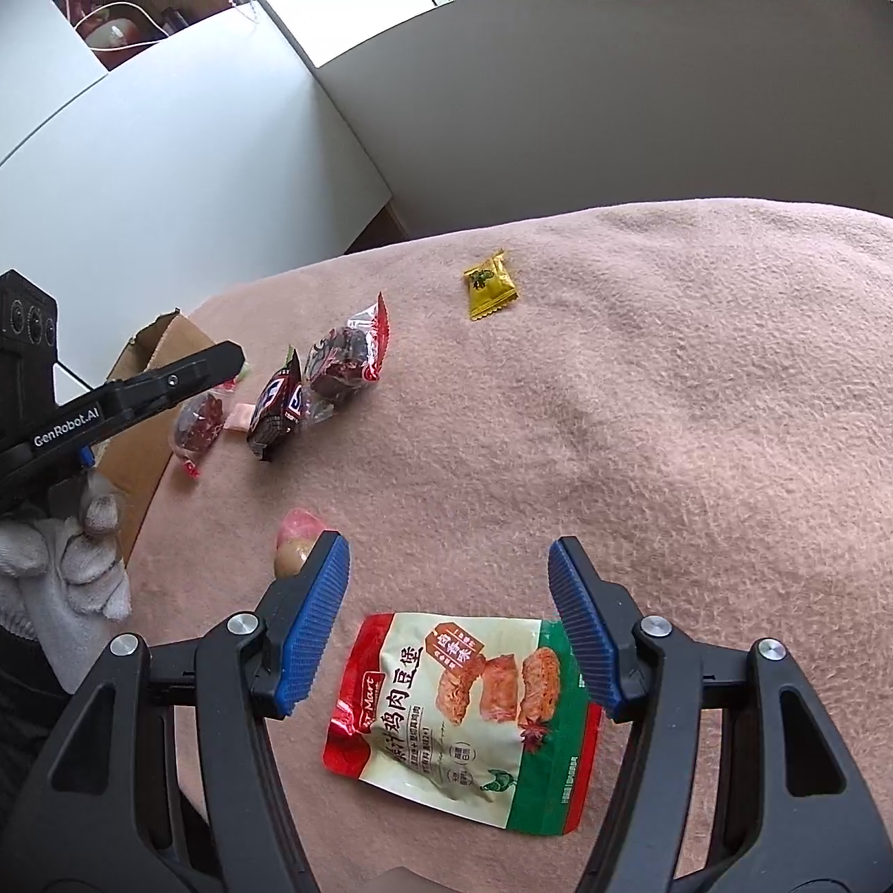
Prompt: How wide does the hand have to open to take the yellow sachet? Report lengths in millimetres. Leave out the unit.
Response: 25

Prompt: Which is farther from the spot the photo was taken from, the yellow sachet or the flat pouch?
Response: yellow sachet

